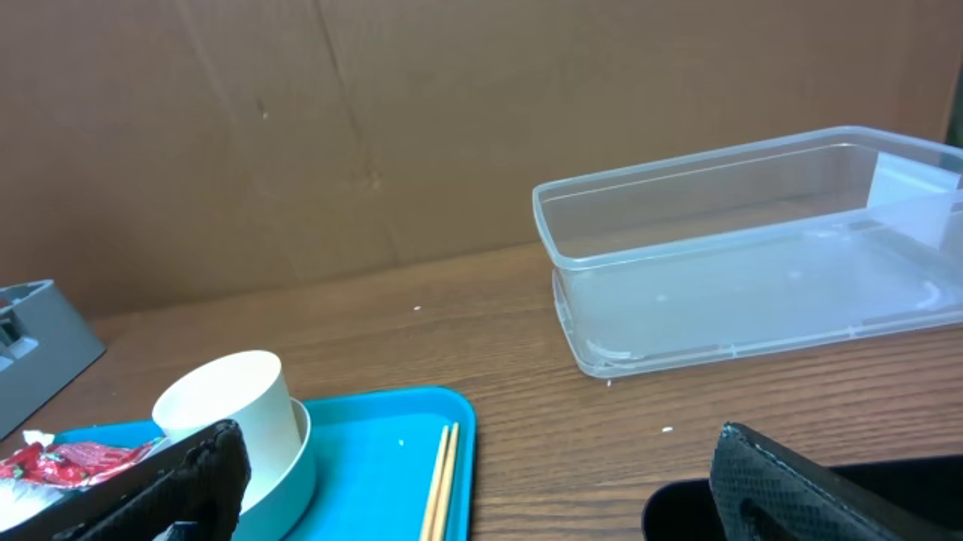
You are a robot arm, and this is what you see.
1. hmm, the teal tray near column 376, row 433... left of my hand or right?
With respect to the fingers, the teal tray near column 376, row 433 is located on the left.
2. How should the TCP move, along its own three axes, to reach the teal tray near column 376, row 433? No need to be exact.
Using the gripper's own axes, the move from the fingertips to the teal tray near column 376, row 433 is 8 cm to the left, 20 cm down and 21 cm forward.
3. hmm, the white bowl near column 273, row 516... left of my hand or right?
With respect to the fingers, the white bowl near column 273, row 516 is located on the left.
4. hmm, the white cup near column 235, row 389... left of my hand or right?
With respect to the fingers, the white cup near column 235, row 389 is located on the left.
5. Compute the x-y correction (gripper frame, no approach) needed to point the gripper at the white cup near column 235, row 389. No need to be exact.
To line the gripper up with the white cup near column 235, row 389 in its own frame, it should move 16 cm to the left and 13 cm down.
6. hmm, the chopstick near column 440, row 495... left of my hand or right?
With respect to the fingers, the chopstick near column 440, row 495 is located on the left.
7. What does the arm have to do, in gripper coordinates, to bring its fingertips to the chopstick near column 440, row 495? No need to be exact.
In the tool frame, the offset from the fingertips to the chopstick near column 440, row 495 is 2 cm to the left, 18 cm down and 14 cm forward.
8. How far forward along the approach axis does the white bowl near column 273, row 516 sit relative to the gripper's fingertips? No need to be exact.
The fingertips would come level with the white bowl near column 273, row 516 after a forward move of 13 cm.
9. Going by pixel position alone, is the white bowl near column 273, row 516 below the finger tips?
Yes.
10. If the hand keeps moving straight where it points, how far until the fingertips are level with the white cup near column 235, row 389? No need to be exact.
To be level with the white cup near column 235, row 389, the gripper must still advance 18 cm.
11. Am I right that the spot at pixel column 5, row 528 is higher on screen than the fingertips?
No.
